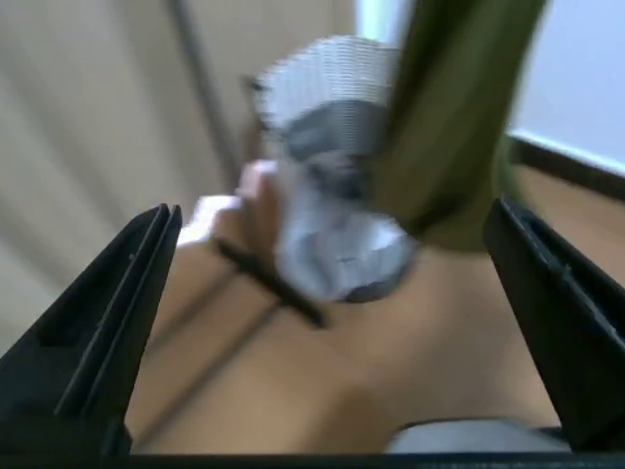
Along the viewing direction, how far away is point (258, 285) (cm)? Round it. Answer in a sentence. The distance between the lens and point (258, 285) is 106 cm.
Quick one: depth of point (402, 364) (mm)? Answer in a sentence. Looking through the camera, point (402, 364) is about 920 mm away.
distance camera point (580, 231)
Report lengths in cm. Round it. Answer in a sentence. The range from the camera to point (580, 231) is 112 cm.
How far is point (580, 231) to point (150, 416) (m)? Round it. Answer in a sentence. Going straight from point (580, 231) to point (150, 416) covers 1.12 m.
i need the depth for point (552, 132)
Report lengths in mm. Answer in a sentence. The depth of point (552, 132) is 1230 mm.
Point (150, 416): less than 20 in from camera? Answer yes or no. No
